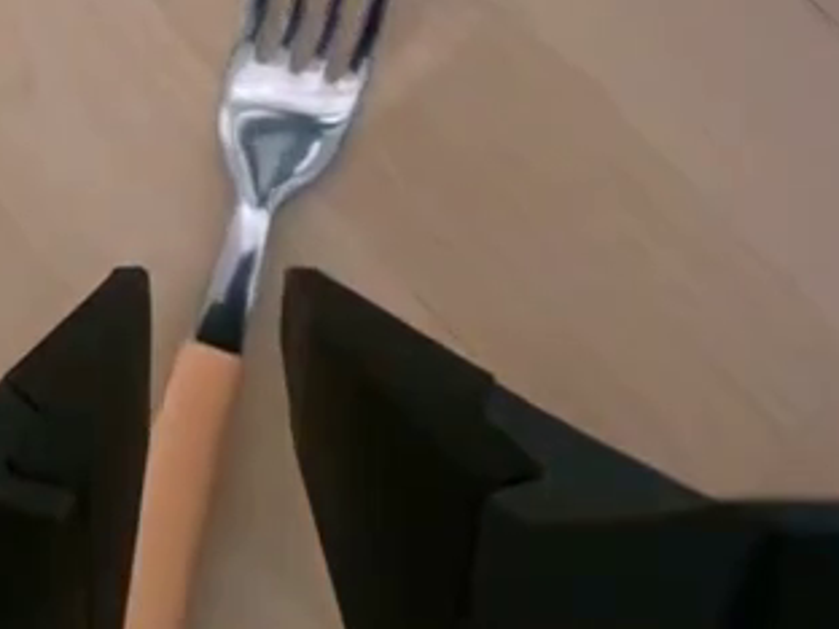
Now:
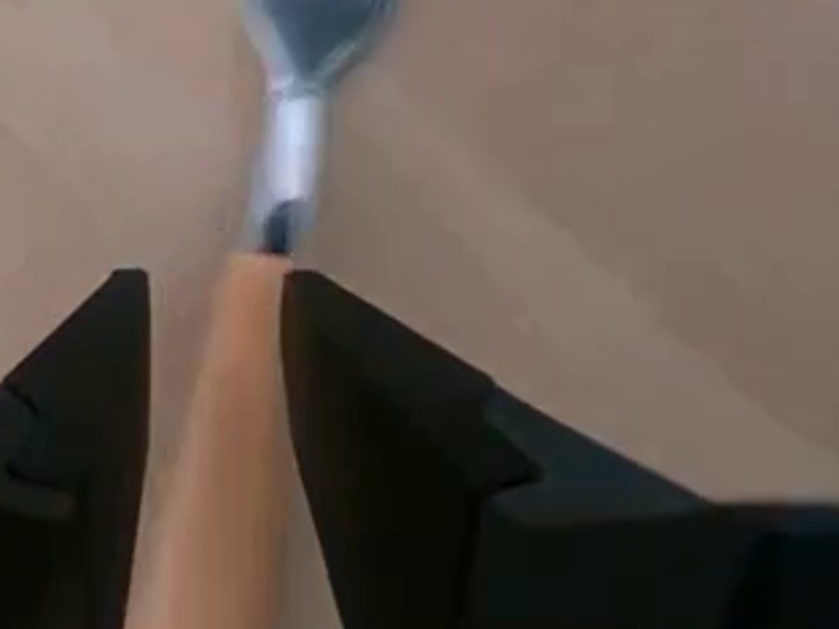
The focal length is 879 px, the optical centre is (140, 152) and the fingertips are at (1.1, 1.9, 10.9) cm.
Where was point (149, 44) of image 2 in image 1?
[135, 151]
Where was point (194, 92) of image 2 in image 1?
[169, 198]
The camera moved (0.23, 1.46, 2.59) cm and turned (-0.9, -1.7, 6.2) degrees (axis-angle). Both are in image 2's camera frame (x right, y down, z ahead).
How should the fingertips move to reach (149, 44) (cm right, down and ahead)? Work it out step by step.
In image 1: (135, 151)
Lens distortion: small
Corrected for the turn = (135, 151) rotated by (0.9, 1.7, -6.2) degrees = (160, 136)
Shift in y = 136 - 44 = 92 px
Pixels from centre = 136 - 152 = -16 px
Depth = (focal length · move down - pixels from centre · move ahead) / shift = (879 · 1.46 - (-16) · 2.59) / 92 = (1283.34 - (-41.44)) / 92 = 1324.78 / 92 = 14.4 cm
Right of the camera = (x - centre x) · depth / focal length = (149 - 140) · 14.4 / 879 = 0.1 cm
Down from the camera = (y - centre y) · depth / focal length = (44 - 152) · 14.4 / 879 = -1.8 cm
Offset = (right, down, depth) - fingertips = (0.1, -1.8, 14.4) - (1.1, 1.9, 10.9) = (-1.0, -3.7, 3.5) cm
Is that point where the fingertips would close? no
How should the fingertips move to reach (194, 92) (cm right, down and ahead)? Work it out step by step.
In image 1: (169, 198)
Lens distortion: small
Corrected for the turn = (169, 198) rotated by (0.9, 1.7, -6.2) degrees = (199, 179)
Shift in y = 179 - 92 = 87 px
Pixels from centre = 179 - 152 = 27 px
Depth = (focal length · move down - pixels from centre · move ahead) / shift = (879 · 1.46 - 27 · 2.59) / 87 = (1283.34 - 69.93) / 87 = 1213.41 / 87 = 13.9 cm
Right of the camera = (x - centre x) · depth / focal length = (194 - 140) · 13.9 / 879 = 0.9 cm
Down from the camera = (y - centre y) · depth / focal length = (92 - 152) · 13.9 / 879 = -0.9 cm
Offset = (right, down, depth) - fingertips = (0.9, -0.9, 13.9) - (1.1, 1.9, 10.9) = (-0.2, -2.8, 3.0) cm
Is that point where the fingertips would close? no
